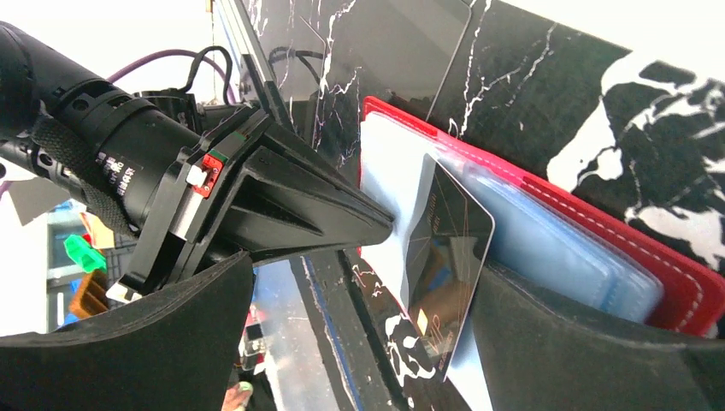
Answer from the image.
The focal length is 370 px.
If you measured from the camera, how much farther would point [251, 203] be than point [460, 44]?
1.4in.
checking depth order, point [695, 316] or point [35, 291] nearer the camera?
Point [695, 316].
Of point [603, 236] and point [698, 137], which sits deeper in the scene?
Point [603, 236].
